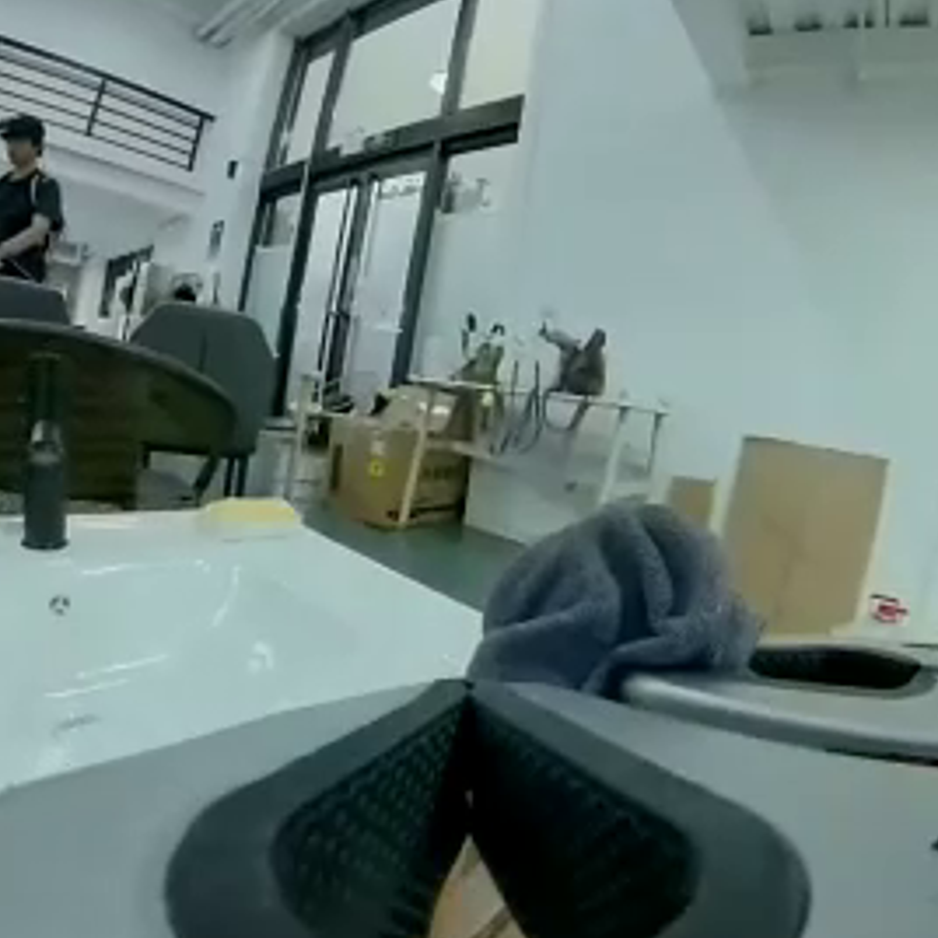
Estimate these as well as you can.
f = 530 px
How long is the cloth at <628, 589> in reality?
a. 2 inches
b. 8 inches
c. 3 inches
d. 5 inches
c. 3 inches
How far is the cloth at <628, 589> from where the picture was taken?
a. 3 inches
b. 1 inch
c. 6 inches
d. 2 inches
c. 6 inches
